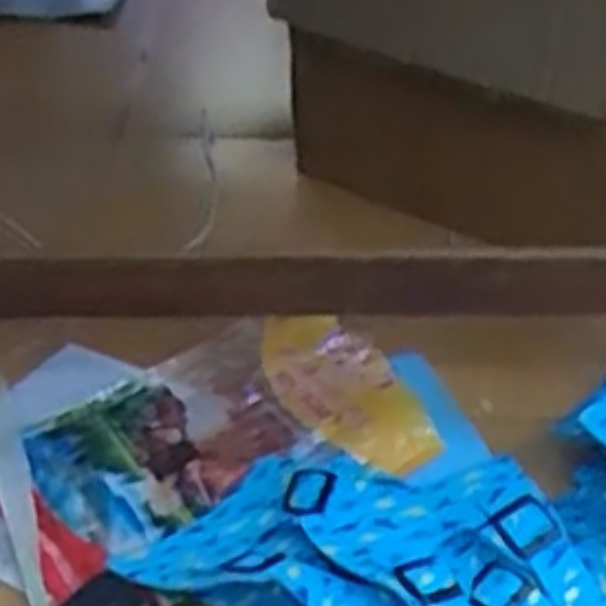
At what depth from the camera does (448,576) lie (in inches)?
26.86

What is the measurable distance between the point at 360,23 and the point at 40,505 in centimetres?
46.6

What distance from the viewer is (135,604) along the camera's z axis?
0.709 m

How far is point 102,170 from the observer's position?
1.246m

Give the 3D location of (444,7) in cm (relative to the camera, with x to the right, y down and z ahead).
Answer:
(10.9, -22.4, 100.0)

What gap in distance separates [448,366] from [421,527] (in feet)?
0.843

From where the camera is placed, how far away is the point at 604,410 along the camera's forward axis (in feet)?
2.503

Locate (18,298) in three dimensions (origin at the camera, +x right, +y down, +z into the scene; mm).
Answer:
(-156, -1, 719)

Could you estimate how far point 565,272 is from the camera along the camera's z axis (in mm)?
692

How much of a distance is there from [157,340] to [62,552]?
0.229 metres

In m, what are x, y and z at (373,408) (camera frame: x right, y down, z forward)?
(0.046, 0.069, 0.825)

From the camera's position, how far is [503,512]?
27.24 inches

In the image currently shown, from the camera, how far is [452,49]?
1011 millimetres

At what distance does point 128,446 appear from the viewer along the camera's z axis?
0.831 metres

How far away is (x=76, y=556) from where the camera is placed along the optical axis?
753 millimetres

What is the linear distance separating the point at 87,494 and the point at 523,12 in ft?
1.528
